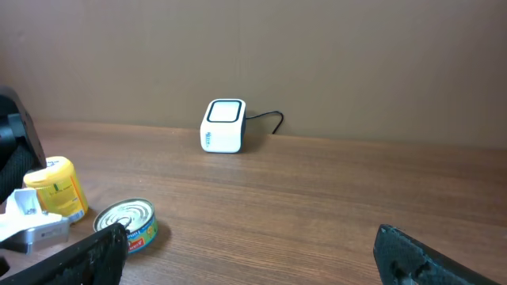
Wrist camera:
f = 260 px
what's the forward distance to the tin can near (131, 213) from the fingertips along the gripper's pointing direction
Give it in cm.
20.0 cm.
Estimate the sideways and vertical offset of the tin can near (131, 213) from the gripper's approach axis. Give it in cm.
16.3 cm left and 16.0 cm down.
